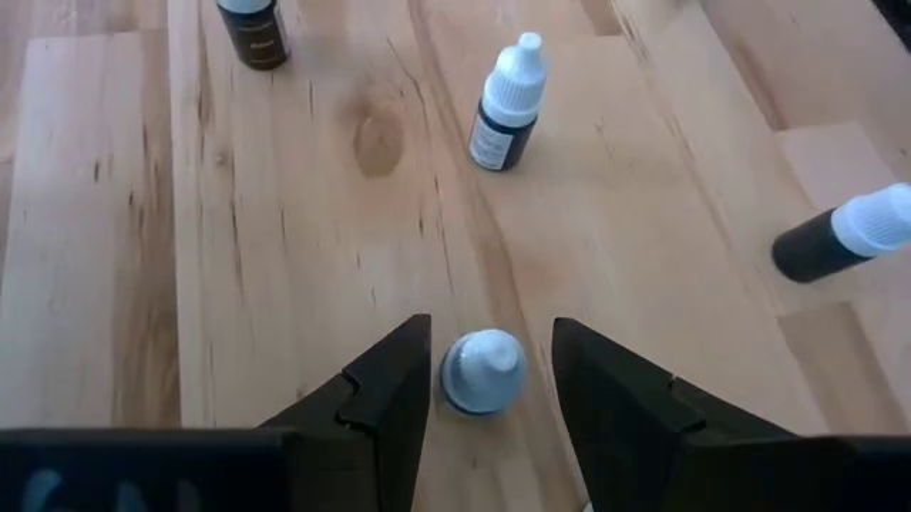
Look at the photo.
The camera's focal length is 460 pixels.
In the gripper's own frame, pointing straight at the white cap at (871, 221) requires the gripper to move up.
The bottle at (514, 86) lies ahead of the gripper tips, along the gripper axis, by 4 centimetres.
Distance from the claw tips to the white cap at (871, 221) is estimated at 11 centimetres.
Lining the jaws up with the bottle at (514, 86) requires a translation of 0 centimetres to the right and 6 centimetres up.
